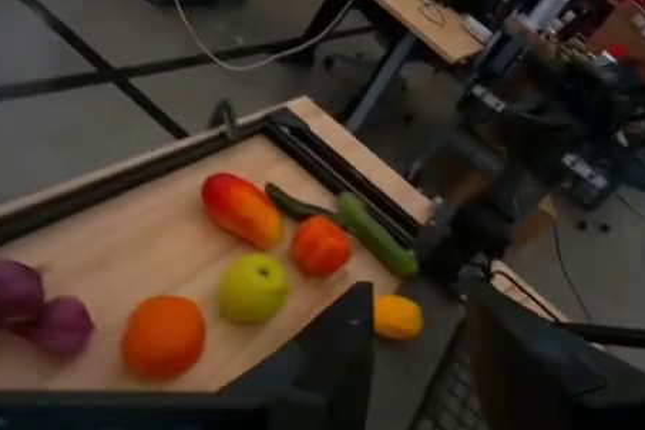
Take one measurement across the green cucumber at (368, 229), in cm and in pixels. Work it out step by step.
True size ~ 16.7 cm
Endpoints: (337, 197), (413, 274)
Size in the image = sqrt((413 - 337)**2 + (274 - 197)**2) = 108 px
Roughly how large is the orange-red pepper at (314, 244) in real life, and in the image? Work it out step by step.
True size ~ 7.3 cm
Endpoints: (296, 232), (344, 264)
Size in the image = sqrt((344 - 296)**2 + (264 - 232)**2) = 58 px
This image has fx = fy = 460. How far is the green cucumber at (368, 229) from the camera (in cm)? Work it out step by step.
Depth = focal length * true size / size in the image = 460 * 16.7 / 108 = 71.1 cm
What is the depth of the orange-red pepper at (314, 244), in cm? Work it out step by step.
Depth = focal length * true size / size in the image = 460 * 7.3 / 58 = 57.9 cm
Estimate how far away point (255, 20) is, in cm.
294.8
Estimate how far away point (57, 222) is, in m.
0.467
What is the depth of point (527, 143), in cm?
41.4
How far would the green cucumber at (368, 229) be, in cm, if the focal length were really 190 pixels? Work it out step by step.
Depth = focal length * true size / size in the image = 190 * 16.7 / 108 = 29.4 cm
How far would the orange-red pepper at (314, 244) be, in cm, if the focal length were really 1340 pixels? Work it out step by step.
Depth = focal length * true size / size in the image = 1340 * 7.3 / 58 = 168.7 cm
